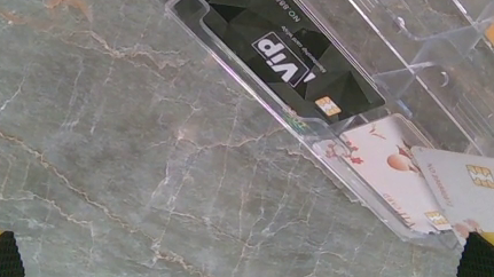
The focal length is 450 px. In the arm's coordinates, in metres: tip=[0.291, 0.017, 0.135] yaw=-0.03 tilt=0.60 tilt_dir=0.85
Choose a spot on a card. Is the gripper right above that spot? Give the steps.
Card: at (485, 195)
Spot straight below the gripper: (132, 162)
Offset right in the image ≈ 0.131 m
Offset up in the image ≈ -0.012 m
Image right, in the arm's axes = (cos(yaw), sin(yaw)) = (cos(-0.03), sin(-0.03)) = (1.000, -0.030)
Image up, in the arm's axes = (-sin(yaw), cos(yaw)) = (0.030, 1.000)
Move = offset right · image right + offset up · image up = 0.131 · (1.000, -0.030) + (-0.012) · (0.030, 1.000) = (0.131, -0.016) m
New position = tip + move = (0.291, 0.017) + (0.131, -0.016) = (0.422, 0.001) m
Length of the move = √(0.131² + (-0.016)²) = 0.132 m
Lined up (within 0.02 m)? 0.132 ≥ 0.02, so no
